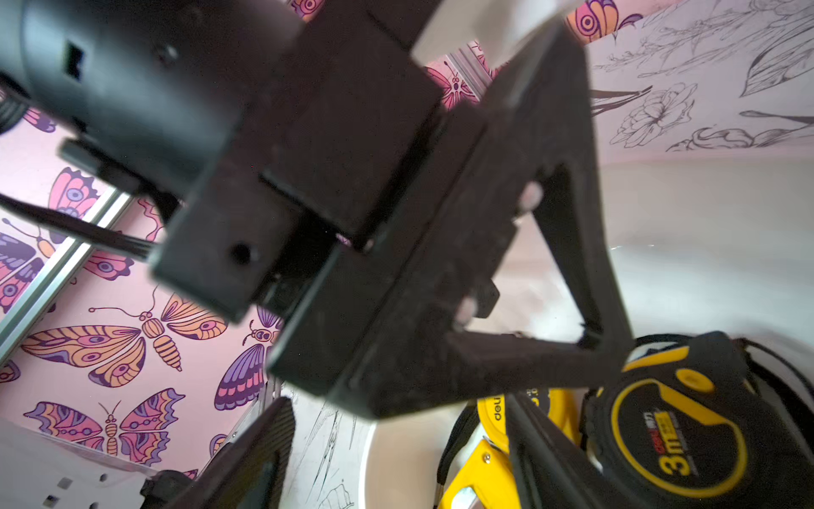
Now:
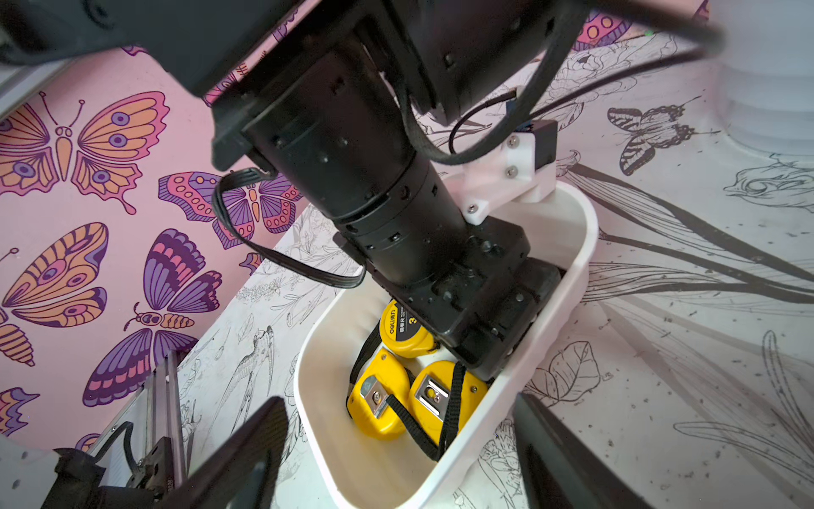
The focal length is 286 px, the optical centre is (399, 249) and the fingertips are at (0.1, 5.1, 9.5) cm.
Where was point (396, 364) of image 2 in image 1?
[504, 471]
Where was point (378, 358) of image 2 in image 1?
[478, 458]
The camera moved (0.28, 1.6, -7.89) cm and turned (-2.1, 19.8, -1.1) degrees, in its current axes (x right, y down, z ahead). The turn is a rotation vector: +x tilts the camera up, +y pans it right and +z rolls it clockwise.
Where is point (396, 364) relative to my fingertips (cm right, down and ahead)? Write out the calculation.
Match in image 1: (504, 471)
Lens distortion: small
Without the rotation = (504, 471) rotated by (2.1, -19.8, 1.1) degrees = (396, 443)
Parallax in y = 443 − 364 = 79 px
Pixels from centre = 443 − 249 = 194 px
Depth = (focal length × move down − pixels from centre × move ahead) ÷ parallax = (286 × 1.6 − 194 × (-7.89)) ÷ 79 = (457.6 − (-1530.66)) ÷ 79 = 1988.26 ÷ 79 = 25.2 cm
Right of the camera ≈ -0.3 cm
Down from the camera ≈ 9.5 cm
Offset = (right, down, depth) − fingertips = (-0.3, 9.5, 25.2) − (0.1, 5.1, 9.5) = (-0.4, 4.4, 15.7) cm
Is that point where the fingertips would close? no
